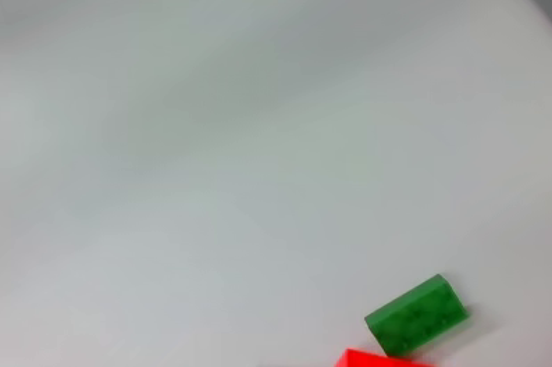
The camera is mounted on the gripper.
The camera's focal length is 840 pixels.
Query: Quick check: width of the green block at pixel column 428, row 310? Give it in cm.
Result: 1.7 cm.
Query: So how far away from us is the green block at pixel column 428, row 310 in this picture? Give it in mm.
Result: 295 mm.
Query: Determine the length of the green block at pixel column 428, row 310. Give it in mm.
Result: 31 mm.
